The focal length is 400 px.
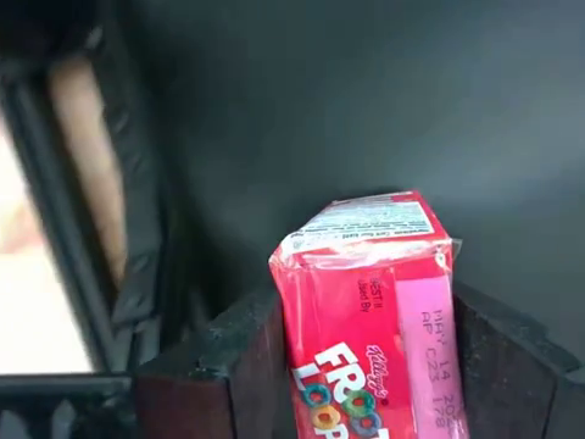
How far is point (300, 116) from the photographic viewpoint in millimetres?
222

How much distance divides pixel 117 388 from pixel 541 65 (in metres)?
0.250

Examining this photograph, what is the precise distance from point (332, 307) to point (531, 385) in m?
0.043

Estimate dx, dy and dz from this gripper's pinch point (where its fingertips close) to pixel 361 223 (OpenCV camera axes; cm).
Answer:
(0.0, -1.9, 0.8)

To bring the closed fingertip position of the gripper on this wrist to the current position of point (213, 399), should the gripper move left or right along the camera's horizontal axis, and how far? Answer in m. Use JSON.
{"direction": "left", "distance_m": 0.030}

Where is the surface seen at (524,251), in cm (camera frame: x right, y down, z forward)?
(13.7, 1.9, 22.0)

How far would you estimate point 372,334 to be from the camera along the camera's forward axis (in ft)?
0.291

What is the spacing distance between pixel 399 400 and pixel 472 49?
7.69 inches

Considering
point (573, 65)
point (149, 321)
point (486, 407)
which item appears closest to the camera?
point (486, 407)

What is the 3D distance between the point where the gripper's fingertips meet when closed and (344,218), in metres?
0.032

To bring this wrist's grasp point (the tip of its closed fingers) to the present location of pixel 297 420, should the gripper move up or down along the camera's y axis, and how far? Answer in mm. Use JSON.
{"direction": "down", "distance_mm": 29}

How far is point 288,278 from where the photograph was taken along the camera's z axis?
0.298ft

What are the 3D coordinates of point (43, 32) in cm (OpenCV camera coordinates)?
(-12.0, -9.1, 20.2)

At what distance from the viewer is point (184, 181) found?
234 mm

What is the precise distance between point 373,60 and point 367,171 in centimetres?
6.1

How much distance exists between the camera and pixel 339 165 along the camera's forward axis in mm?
224

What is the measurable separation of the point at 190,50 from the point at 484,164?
17.6cm

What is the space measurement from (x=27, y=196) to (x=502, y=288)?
0.272 meters

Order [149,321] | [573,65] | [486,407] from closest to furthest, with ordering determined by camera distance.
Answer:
[486,407] → [149,321] → [573,65]

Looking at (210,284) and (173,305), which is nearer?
(173,305)

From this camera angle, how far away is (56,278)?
9.04 inches

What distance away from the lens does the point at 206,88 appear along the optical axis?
22.6 centimetres

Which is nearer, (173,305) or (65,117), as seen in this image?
(173,305)

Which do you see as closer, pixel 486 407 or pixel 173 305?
pixel 486 407

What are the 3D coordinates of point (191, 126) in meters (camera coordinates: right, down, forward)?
(-0.056, -0.053, 0.229)

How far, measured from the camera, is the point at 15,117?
21.6 cm

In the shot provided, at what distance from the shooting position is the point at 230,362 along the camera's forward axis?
61 mm
